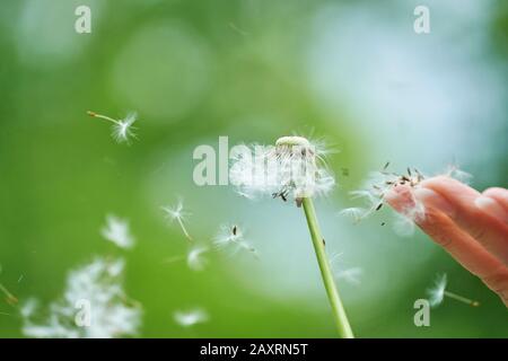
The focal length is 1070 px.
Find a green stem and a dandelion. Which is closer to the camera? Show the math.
Green stem: pixel (326, 271), depth ≈ 34.1 cm
Dandelion: pixel (299, 186), depth ≈ 39.4 cm
Depths: 34.1 < 39.4
Answer: green stem
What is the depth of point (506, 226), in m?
0.380
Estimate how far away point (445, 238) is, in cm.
40.1
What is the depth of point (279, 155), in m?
0.409
